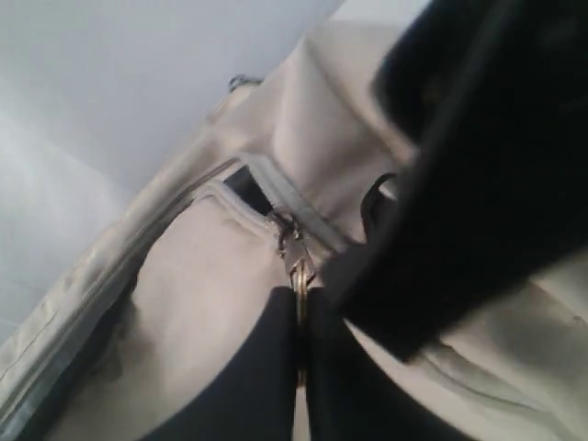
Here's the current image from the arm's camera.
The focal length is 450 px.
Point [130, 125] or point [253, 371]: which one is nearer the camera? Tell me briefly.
Of point [130, 125] and point [253, 371], the one in front from the camera's view is point [253, 371].

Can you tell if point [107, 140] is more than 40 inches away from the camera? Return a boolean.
false

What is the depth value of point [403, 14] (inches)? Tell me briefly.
From the viewpoint of this photo, point [403, 14] is 18.3 inches away.

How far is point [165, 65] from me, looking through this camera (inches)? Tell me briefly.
From where the picture was taken, point [165, 65] is about 18.8 inches away.

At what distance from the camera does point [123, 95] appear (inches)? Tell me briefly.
Point [123, 95] has a depth from the camera of 18.5 inches.

